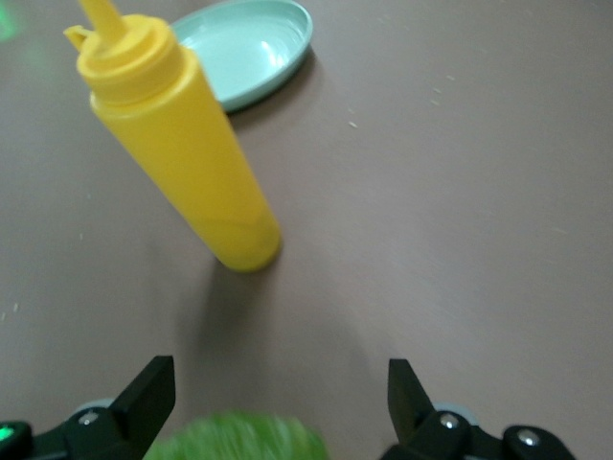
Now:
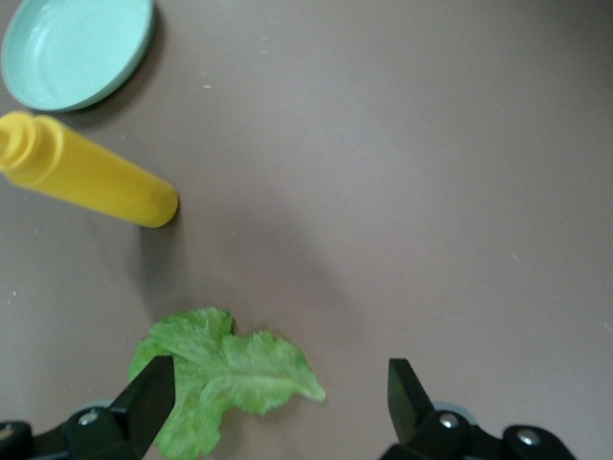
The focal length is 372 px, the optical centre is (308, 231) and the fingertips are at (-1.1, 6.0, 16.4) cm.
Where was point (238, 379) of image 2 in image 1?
out of view
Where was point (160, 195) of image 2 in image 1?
[265, 226]
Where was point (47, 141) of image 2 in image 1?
[176, 58]
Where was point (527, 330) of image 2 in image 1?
out of view
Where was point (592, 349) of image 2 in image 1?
out of view
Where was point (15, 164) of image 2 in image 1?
[116, 71]
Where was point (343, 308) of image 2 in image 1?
out of view
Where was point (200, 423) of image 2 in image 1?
out of view
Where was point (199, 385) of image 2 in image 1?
out of view
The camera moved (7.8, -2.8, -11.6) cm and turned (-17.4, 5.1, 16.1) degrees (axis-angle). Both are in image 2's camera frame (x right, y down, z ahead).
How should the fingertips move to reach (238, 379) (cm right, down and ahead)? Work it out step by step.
Same point in image 1: out of view, so can't triangulate
Depth by eye ≈ 28.8 cm
Right of the camera = (x − centre x) × depth / focal length = (238 − 308) × 28.8 / 372 = -5.4 cm
Down from the camera = (y − centre y) × depth / focal length = (379 − 231) × 28.8 / 372 = 11.5 cm
From the fingertips = (right, down, depth) − fingertips = (-5.4, 11.5, 28.8) − (-1.1, 6.0, 16.4) = (-4.3, 5.5, 12.4) cm
Is that point where the fingertips would close? no
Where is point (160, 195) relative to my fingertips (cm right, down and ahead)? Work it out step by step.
Same point in image 1: (265, 226)
Lens distortion: small
With the camera's turn undone = (265, 226) rotated by (17.4, -5.1, -16.1) degrees = (212, 128)
Shift in y = 128 − 195 = -67 px
Pixels from centre = 128 − 231 = -103 px
Depth = (focal length × move down − pixels from centre × move ahead) / shift = (372 × (-2.8) − (-103) × (-11.6)) / (-67) = (-1041.6 − 1194.8) / (-67) = -2236.4 / (-67) = 33.4 cm
Right of the camera ≈ -13.4 cm
Down from the camera ≈ -3.2 cm
From the fingertips = (right, down, depth) − fingertips = (-13.4, -3.2, 33.4) − (-1.1, 6.0, 16.4) = (-12.3, -9.2, 17.0) cm
Is that point where the fingertips would close? no
